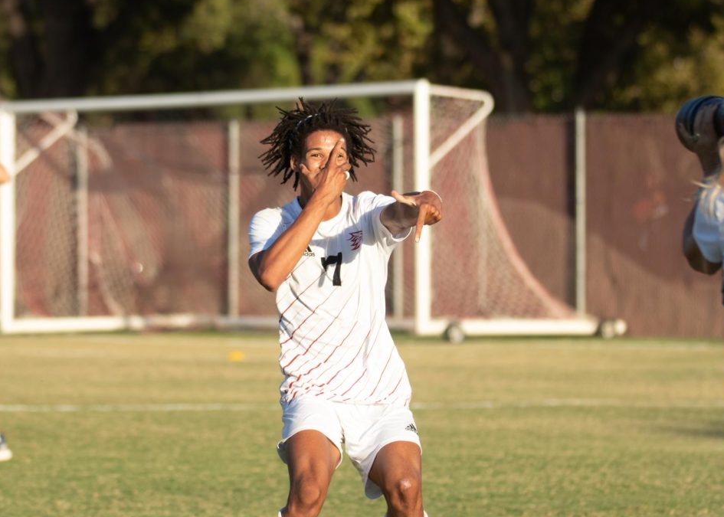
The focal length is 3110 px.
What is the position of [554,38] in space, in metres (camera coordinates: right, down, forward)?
(4.73, -5.40, 76.34)

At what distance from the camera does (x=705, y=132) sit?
844 centimetres

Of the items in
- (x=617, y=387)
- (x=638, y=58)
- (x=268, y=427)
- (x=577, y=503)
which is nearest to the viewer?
(x=577, y=503)

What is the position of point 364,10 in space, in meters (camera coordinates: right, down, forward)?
(0.06, -6.14, 76.89)

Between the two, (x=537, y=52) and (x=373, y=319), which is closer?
(x=373, y=319)

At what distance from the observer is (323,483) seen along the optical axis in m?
10.6

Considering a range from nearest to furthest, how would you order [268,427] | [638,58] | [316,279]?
[316,279] → [268,427] → [638,58]

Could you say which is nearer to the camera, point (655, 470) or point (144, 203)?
point (655, 470)

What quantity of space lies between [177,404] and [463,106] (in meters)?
16.6

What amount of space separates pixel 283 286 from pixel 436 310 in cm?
3060

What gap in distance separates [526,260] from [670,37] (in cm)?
2307

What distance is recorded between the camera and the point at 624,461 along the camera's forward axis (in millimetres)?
19652

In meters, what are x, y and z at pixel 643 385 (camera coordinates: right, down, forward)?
(2.62, 1.18, 28.90)

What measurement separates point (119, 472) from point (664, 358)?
16565 mm

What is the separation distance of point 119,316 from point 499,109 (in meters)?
8.10

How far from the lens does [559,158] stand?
4224 centimetres

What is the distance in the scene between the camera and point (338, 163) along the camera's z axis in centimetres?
1105

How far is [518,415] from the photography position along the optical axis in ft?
80.0

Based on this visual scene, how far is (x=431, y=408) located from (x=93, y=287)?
855 inches

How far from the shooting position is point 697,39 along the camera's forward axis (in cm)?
7665

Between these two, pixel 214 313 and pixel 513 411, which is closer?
pixel 513 411

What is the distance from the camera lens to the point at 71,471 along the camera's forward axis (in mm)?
18854

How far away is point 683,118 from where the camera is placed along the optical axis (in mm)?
8599
